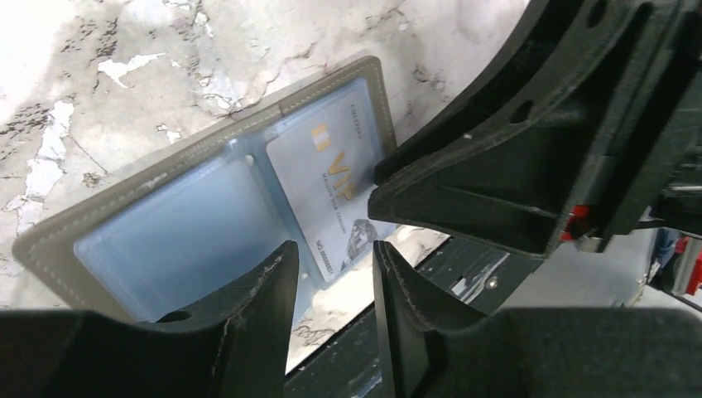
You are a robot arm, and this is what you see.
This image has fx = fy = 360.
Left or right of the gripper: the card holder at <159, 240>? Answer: left
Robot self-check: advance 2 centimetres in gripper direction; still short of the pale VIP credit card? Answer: yes
